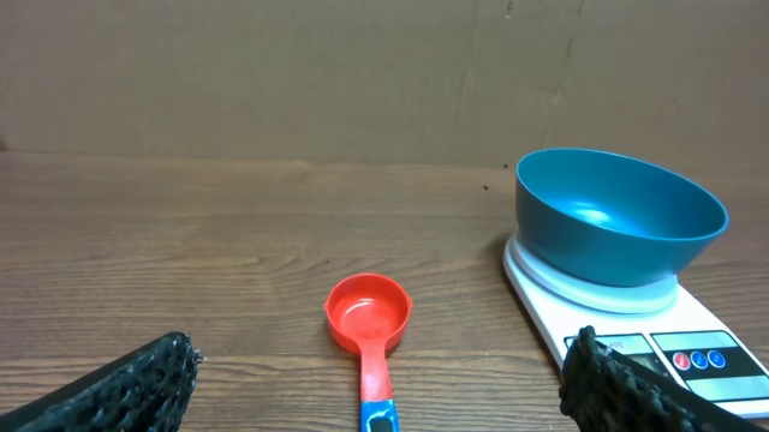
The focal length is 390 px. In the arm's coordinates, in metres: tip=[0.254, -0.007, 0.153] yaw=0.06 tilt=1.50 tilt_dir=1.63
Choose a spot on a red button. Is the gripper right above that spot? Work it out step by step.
Red button: pixel (681, 361)
Where the gripper would land: below the image
Offset right in the image ≈ 0.230 m
Offset up in the image ≈ 0.128 m
Image right, in the arm's axes = (cos(yaw), sin(yaw)) = (cos(0.06), sin(0.06)) = (0.998, 0.060)
Image up, in the arm's axes = (-sin(yaw), cos(yaw)) = (-0.060, 0.998)
Move = offset right × image right + offset up × image up = 0.230 × (0.998, 0.060) + 0.128 × (-0.060, 0.998) = (0.222, 0.142) m
New position = tip + move = (0.254, -0.007) + (0.222, 0.142) = (0.476, 0.135) m
Distance to move = √(0.222² + 0.142²) = 0.264 m
Lined up (within 0.02 m)? 0.264 ≥ 0.02, so no
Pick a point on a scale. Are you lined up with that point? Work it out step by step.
Scale: pixel (650, 319)
Where the gripper would land: below the image
Offset right in the image ≈ 0.225 m
Offset up in the image ≈ 0.166 m
Image right, in the arm's axes = (cos(yaw), sin(yaw)) = (cos(0.06), sin(0.06)) = (0.998, 0.060)
Image up, in the arm's axes = (-sin(yaw), cos(yaw)) = (-0.060, 0.998)
Move = offset right × image right + offset up × image up = 0.225 × (0.998, 0.060) + 0.166 × (-0.060, 0.998) = (0.215, 0.179) m
New position = tip + move = (0.254, -0.007) + (0.215, 0.179) = (0.469, 0.172) m
Distance to move = √(0.215² + 0.179²) = 0.280 m
Lined up (within 0.02 m)? 0.280 ≥ 0.02, so no
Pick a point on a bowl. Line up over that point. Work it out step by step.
Bowl: pixel (620, 220)
Where the gripper would land: below the image
Offset right in the image ≈ 0.251 m
Offset up in the image ≈ 0.283 m
Image right, in the arm's axes = (cos(yaw), sin(yaw)) = (cos(0.06), sin(0.06)) = (0.998, 0.060)
Image up, in the arm's axes = (-sin(yaw), cos(yaw)) = (-0.060, 0.998)
Move = offset right × image right + offset up × image up = 0.251 × (0.998, 0.060) + 0.283 × (-0.060, 0.998) = (0.234, 0.297) m
New position = tip + move = (0.254, -0.007) + (0.234, 0.297) = (0.488, 0.290) m
Distance to move = √(0.234² + 0.297²) = 0.378 m
Lined up to begin with (within 0.02 m)? 0.378 ≥ 0.02, so no
